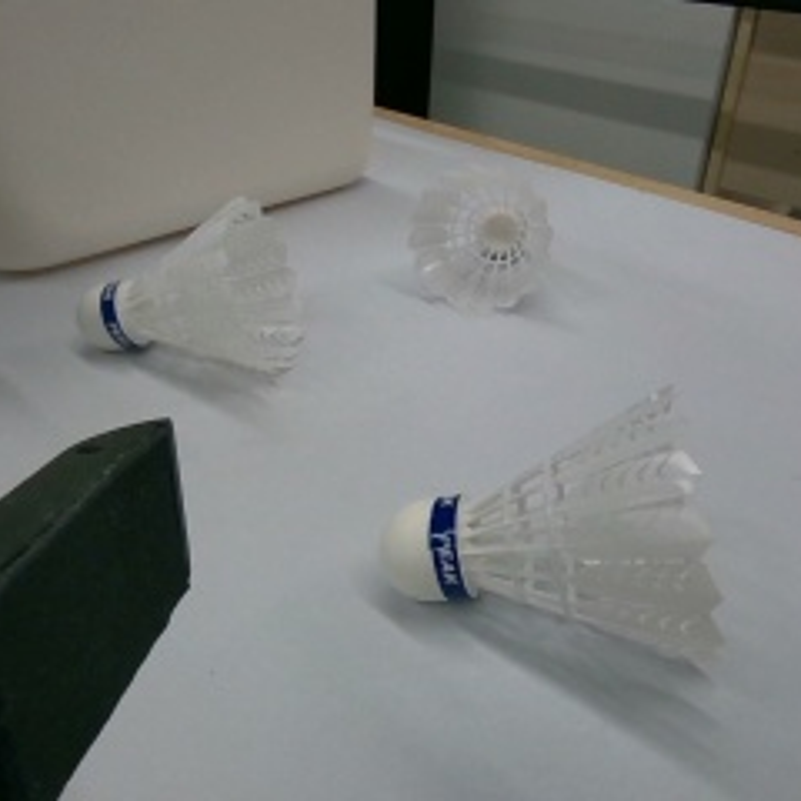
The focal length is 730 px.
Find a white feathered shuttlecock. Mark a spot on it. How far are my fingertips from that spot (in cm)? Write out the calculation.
Where the fingertips would meet: pixel (513, 442), depth ≈ 11.2 cm
White feathered shuttlecock: pixel (478, 241), depth ≈ 31.9 cm
Ahead = object depth - fingertip depth = 31.9 - 11.2 = 20.7 cm
Right of the fingertips ≈ 0.1 cm
Down from the fingertips ≈ -7.6 cm
Straight-line distance = √(ahead² + right² + down²) = √(20.7² + 0.1² + (-7.6)²) = 22.1 cm
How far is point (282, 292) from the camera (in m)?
0.273
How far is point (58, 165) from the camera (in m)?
0.315
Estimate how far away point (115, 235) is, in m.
0.350
